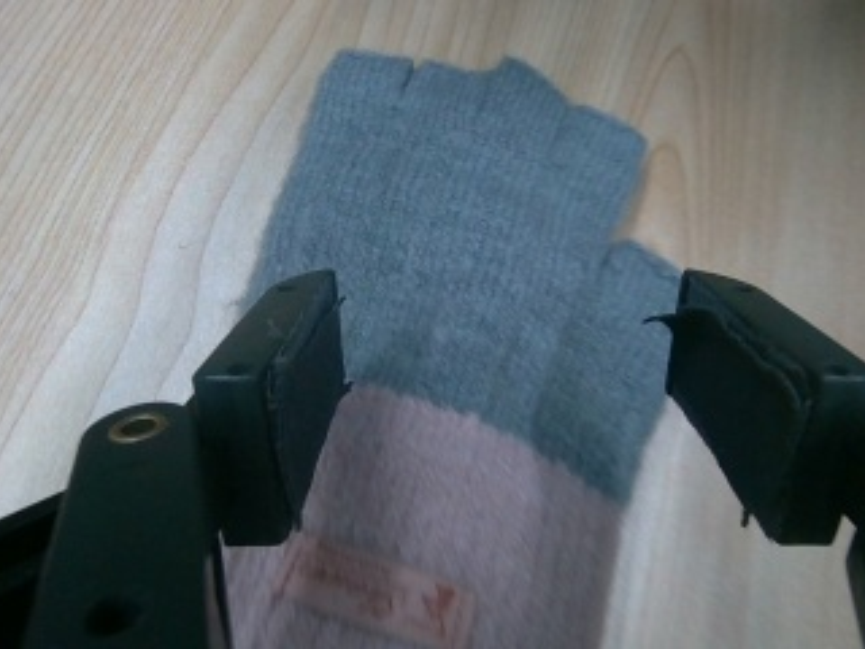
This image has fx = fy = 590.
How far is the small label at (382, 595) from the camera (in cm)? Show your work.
True span ≈ 3.1 cm
Edges: (281, 563), (469, 623)
Span in pixels = sqrt((469 - 281)^2 + (623 - 563)^2) = 197 px
Distance from the camera = focal length * true span / span in pixels = 590 * 3.1 / 197 = 9.3 cm
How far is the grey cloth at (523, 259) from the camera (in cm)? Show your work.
True span ≈ 9.4 cm
Edges: (299, 158), (646, 315)
Span in pixels = sqrt((646 - 299)^2 + (315 - 158)^2) = 381 px
Distance from the camera = focal length * true span / span in pixels = 590 * 9.4 / 381 = 14.6 cm
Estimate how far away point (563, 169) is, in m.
0.152
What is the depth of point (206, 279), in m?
0.150
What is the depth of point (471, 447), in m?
0.108
